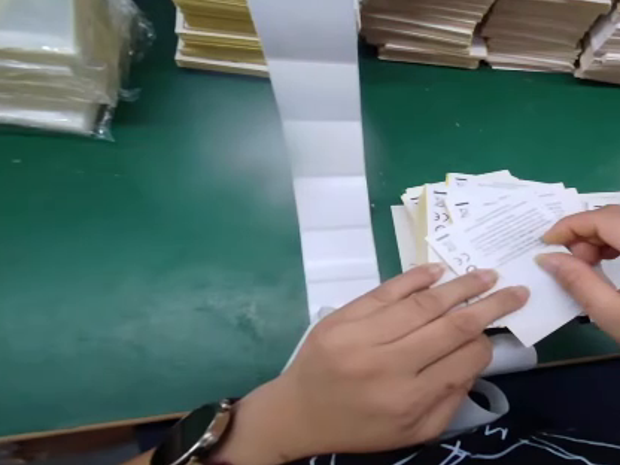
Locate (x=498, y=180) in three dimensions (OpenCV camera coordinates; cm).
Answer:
(11.6, -4.6, 28.3)

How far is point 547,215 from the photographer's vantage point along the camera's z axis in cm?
22.9

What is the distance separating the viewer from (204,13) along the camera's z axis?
0.289 m

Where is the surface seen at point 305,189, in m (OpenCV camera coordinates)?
(-0.001, -0.034, 0.304)

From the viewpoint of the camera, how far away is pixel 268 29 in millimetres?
231

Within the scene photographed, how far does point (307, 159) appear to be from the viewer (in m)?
0.296

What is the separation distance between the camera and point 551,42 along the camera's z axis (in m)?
0.317

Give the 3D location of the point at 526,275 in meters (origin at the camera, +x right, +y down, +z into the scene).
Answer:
(0.106, 0.028, 0.218)

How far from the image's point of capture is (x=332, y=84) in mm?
258

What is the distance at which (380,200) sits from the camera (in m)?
0.308

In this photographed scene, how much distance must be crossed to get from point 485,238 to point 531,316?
0.058 meters

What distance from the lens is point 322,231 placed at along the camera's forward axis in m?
0.303

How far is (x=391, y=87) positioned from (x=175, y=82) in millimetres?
133

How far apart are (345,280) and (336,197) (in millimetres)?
67

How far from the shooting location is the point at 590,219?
7.46 inches
